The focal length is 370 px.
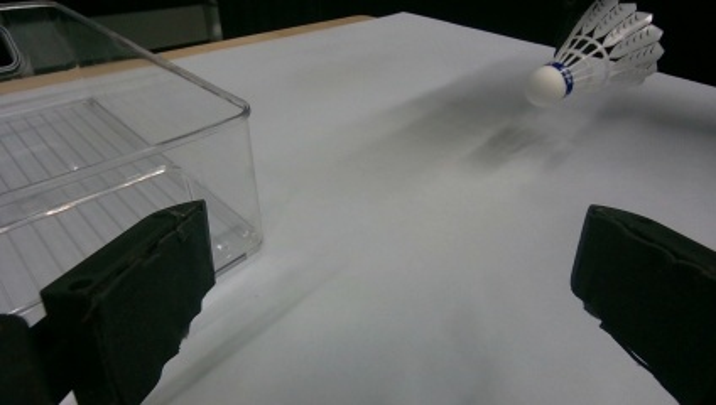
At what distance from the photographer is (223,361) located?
0.149 metres

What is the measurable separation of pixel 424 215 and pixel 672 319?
0.545ft

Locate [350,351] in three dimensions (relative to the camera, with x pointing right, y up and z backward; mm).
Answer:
(-3, -63, -156)

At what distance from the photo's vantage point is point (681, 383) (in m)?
0.064

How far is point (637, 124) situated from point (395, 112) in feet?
0.802

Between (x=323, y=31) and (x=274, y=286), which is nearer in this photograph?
(x=274, y=286)

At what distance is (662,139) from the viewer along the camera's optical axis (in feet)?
1.115

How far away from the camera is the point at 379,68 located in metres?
0.432

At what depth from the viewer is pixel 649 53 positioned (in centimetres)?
23.2

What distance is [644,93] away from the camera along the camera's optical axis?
1.409 ft

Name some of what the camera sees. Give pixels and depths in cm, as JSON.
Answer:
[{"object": "shuttlecock", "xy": [593, 56], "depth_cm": 23.7}]

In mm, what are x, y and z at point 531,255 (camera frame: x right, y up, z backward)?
(98, -30, -208)

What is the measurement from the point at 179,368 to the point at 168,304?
0.094 meters

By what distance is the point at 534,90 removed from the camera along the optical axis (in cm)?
24.1

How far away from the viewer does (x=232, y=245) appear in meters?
0.178

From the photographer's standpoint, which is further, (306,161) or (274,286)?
(306,161)

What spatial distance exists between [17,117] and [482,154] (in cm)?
36.8
